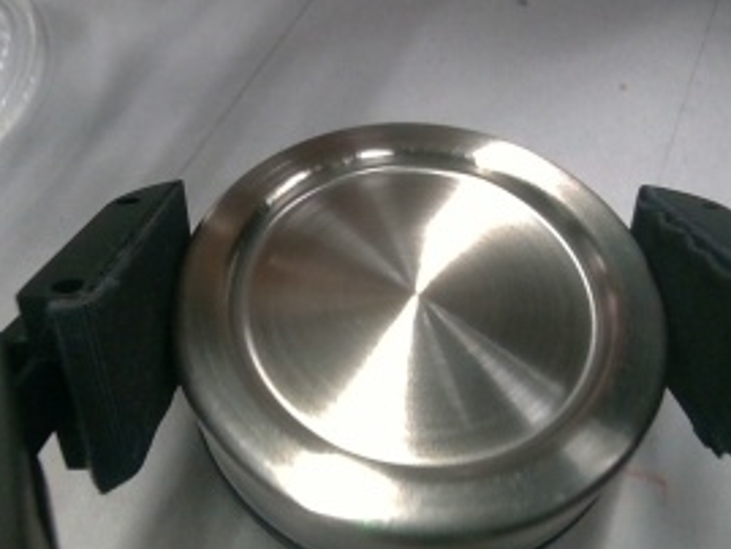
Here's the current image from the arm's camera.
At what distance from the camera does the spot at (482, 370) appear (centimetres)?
7.6cm

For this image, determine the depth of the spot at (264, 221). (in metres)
0.087m

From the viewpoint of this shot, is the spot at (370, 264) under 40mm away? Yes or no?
No

